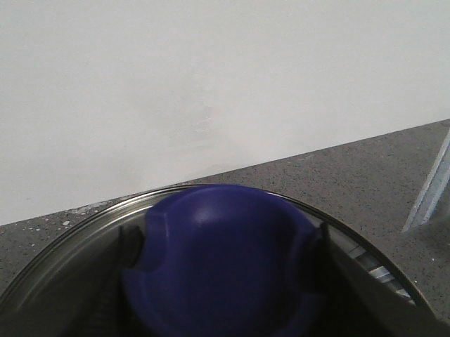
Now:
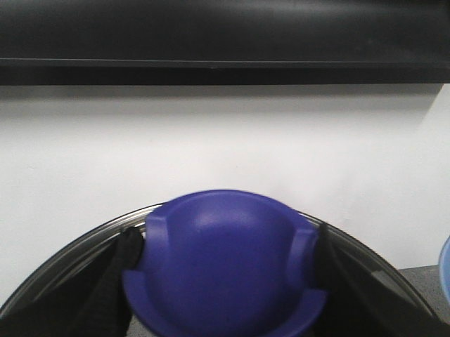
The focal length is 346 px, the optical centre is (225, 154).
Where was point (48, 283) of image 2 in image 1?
on the gripper
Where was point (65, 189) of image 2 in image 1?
out of view
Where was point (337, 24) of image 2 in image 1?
out of view
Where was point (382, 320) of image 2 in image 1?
on the gripper
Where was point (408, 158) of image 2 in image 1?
[273, 18]
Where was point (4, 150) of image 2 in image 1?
out of view
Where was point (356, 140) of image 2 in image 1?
out of view
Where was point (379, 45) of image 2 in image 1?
out of view
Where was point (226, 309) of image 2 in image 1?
moved
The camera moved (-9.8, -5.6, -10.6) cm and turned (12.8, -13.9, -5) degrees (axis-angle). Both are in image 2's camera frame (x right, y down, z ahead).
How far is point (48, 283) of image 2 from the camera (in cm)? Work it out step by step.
Match in image 1: it moves with the camera, so can't triangulate
Depth ≈ 14.5 cm
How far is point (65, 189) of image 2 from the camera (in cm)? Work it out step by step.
Match in image 1: out of view, so can't triangulate
Depth ≈ 39.7 cm
